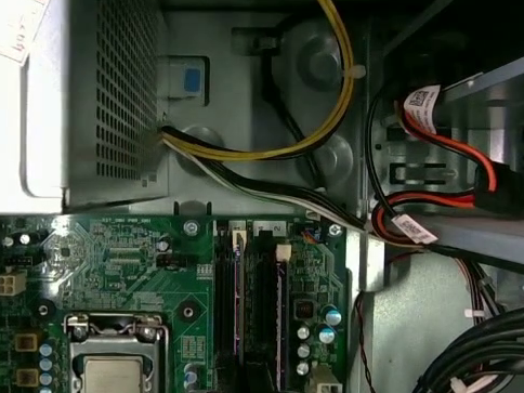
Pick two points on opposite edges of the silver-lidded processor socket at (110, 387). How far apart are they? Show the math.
Actual size ≈ 3.0 cm
Opposite edges: (82, 387), (142, 387)
Size in the image = 142 − 82 = 60 px
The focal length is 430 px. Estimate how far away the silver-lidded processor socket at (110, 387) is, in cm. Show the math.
Distance from the camera = focal length × actual size ÷ size in the image = 430 × 3.0 ÷ 60 = 21.5 cm
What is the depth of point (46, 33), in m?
0.08
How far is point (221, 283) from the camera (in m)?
0.21
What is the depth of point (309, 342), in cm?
21.2
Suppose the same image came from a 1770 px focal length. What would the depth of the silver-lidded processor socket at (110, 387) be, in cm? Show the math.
Distance from the camera = focal length × actual size ÷ size in the image = 1770 × 3.0 ÷ 60 = 88.5 cm
